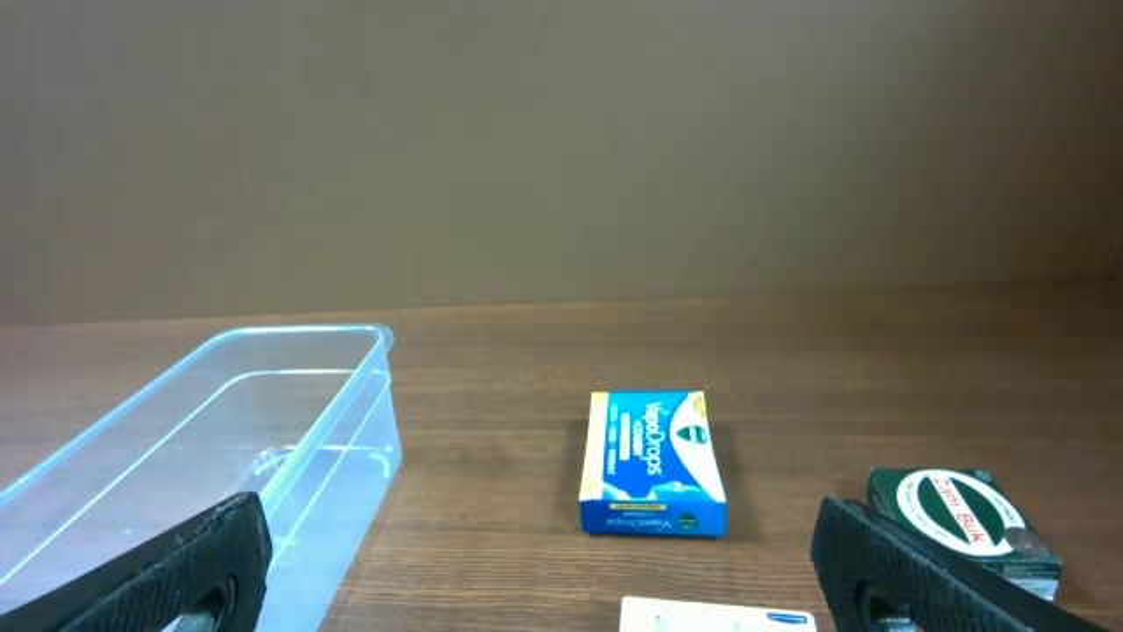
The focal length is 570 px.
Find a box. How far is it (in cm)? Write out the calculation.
Location: (653, 494)
Edges: (585, 463), (716, 463)
Size in the image = 716 - 585 = 131 px
Actual size ~ 7.8 cm
Depth = focal length * actual size / size in the image = 570 * 7.8 / 131 = 33.9 cm
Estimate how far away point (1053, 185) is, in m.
0.54
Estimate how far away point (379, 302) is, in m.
0.65
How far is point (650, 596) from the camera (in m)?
0.29
